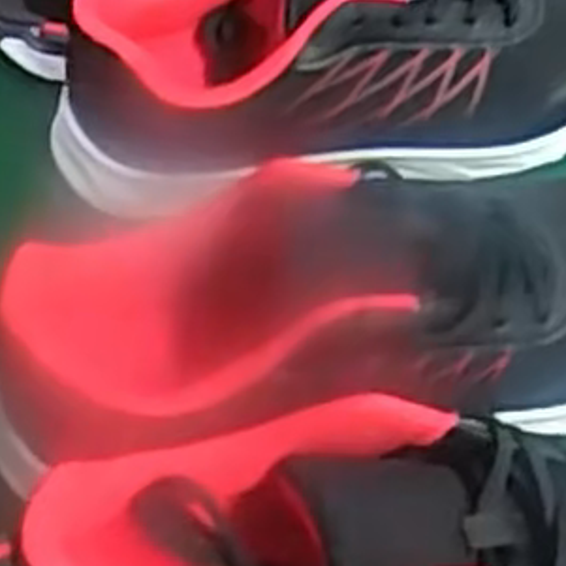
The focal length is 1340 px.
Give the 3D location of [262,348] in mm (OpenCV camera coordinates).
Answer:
(-7, 21, 424)

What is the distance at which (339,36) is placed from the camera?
50.5 centimetres

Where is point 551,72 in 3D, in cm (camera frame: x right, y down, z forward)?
(11.0, -8.6, 54.9)

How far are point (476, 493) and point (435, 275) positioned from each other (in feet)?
0.238

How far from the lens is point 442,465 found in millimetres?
419

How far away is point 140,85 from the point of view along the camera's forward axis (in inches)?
20.14

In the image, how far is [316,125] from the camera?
1.736ft

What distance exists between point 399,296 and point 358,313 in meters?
0.015

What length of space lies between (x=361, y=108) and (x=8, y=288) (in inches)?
6.72

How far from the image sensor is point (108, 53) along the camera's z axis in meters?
0.505

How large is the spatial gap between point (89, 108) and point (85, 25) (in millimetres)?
37

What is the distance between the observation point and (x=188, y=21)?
1.846 feet

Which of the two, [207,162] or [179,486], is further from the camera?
[207,162]

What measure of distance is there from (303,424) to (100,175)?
0.639 ft

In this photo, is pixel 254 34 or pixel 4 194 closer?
pixel 254 34

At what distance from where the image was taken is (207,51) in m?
0.579

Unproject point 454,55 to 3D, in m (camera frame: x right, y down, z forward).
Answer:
(0.068, -0.090, 0.528)

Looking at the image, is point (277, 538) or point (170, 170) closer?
point (277, 538)

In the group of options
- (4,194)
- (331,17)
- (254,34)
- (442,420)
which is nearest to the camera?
(442,420)

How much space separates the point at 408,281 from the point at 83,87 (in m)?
0.169

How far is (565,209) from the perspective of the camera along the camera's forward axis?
48.1cm

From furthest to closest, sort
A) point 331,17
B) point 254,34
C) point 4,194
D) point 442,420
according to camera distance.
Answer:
point 4,194 → point 254,34 → point 331,17 → point 442,420

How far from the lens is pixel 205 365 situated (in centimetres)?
42.9
